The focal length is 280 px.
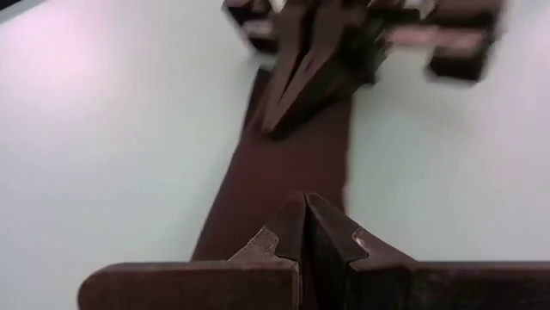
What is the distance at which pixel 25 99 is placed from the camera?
24.3cm

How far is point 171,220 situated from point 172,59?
0.582 feet

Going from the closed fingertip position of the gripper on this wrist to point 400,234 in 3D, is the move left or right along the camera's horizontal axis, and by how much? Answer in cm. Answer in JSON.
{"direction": "right", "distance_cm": 5.5}

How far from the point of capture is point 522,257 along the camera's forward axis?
5.29 inches

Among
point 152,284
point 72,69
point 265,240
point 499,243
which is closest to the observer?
point 152,284

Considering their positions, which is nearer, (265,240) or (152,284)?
(152,284)

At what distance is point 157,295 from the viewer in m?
0.036

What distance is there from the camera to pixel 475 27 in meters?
0.151

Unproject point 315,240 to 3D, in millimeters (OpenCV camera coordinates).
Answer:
(12, 25, 84)

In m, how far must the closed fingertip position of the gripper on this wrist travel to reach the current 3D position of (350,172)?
0.072

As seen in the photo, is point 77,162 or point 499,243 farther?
point 77,162

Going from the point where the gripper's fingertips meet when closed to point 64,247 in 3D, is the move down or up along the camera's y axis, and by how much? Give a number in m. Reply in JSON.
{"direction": "down", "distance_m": 0.032}

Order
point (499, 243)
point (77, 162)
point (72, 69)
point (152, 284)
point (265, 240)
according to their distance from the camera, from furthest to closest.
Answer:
point (72, 69) → point (77, 162) → point (499, 243) → point (265, 240) → point (152, 284)

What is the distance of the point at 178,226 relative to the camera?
6.15 inches

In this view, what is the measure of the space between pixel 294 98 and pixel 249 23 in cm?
9.9

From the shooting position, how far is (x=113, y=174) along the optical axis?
0.601 feet

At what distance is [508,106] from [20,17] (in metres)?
0.544

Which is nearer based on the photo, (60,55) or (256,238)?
(256,238)

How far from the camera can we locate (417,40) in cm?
17.3

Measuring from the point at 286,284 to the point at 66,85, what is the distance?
0.304m

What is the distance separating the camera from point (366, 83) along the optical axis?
21.1 centimetres

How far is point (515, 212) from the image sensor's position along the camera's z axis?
0.149 meters

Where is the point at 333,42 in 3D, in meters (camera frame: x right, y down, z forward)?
(0.036, -0.073, 0.178)

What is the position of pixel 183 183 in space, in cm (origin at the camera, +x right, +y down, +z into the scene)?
(-5.9, 1.7, 17.5)

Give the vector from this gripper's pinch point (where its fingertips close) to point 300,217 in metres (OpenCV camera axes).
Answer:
(-0.003, -0.001, -0.028)

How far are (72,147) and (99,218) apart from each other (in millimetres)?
73

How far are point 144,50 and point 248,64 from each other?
116 millimetres
